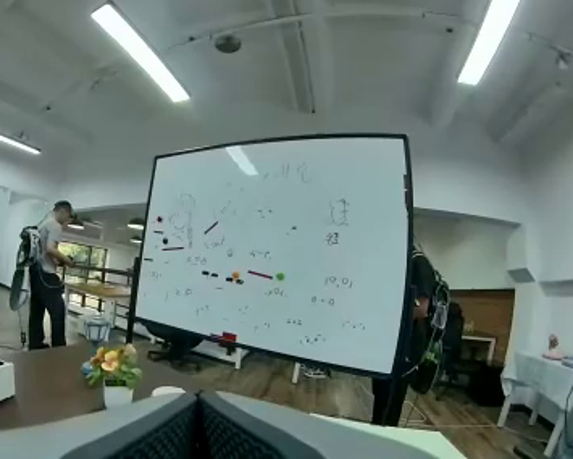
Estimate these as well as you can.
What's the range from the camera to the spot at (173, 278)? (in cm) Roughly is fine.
102cm

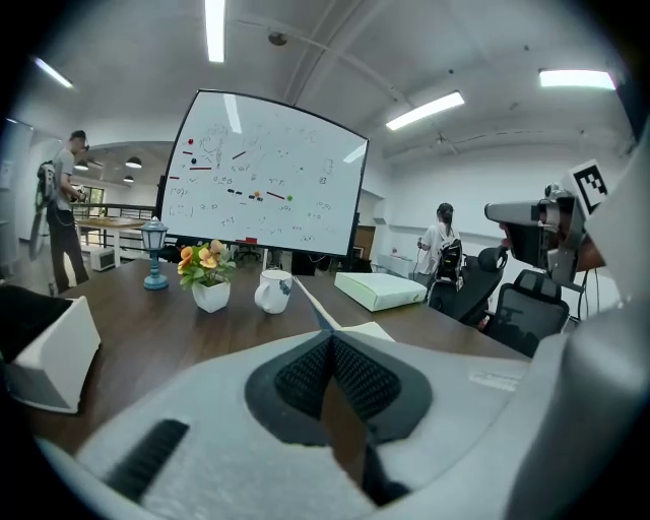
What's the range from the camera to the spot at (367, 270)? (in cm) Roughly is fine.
385cm

